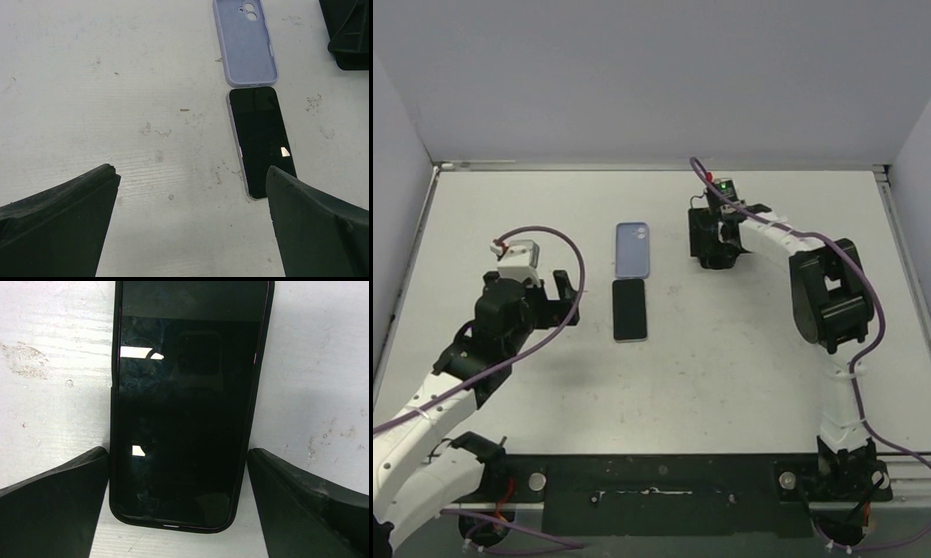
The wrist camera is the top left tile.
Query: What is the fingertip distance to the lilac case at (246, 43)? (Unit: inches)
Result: 10.9
